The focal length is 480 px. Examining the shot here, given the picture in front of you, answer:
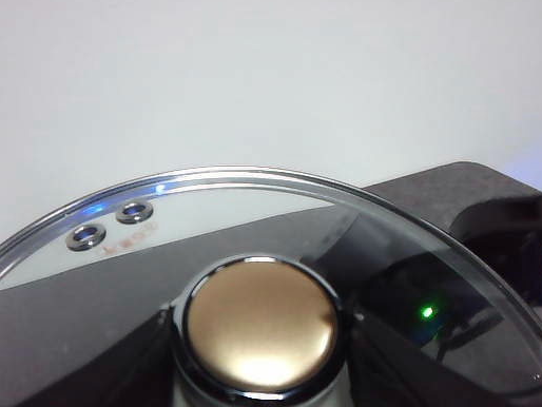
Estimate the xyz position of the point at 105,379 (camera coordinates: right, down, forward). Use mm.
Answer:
(-31, 33, 87)

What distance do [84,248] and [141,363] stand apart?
108mm

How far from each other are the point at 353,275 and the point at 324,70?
0.792 meters

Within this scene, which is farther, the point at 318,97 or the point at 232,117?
the point at 318,97

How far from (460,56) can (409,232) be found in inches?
40.40

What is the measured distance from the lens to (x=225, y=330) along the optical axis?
0.113 metres

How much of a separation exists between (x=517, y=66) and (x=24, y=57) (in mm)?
1096

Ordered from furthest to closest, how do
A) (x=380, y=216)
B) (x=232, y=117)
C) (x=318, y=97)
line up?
1. (x=318, y=97)
2. (x=232, y=117)
3. (x=380, y=216)

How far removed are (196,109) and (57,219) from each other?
674mm

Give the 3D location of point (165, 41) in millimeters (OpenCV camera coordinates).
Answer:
(-166, -253, 759)

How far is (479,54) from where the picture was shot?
112.5 cm

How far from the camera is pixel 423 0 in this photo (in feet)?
3.214

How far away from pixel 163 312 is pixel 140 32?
0.697m

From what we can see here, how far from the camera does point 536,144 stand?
4.597 feet

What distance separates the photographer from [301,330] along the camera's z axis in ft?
0.375

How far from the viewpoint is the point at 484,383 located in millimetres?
181

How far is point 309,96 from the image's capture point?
0.950 m

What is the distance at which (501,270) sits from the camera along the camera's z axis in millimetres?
361

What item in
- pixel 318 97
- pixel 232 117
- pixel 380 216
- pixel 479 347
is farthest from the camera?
pixel 318 97

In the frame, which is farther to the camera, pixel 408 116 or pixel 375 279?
pixel 408 116

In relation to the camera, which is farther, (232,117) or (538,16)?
(538,16)

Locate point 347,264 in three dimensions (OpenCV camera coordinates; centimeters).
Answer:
(3.3, 2.6, 20.8)

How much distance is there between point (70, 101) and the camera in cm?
72.7
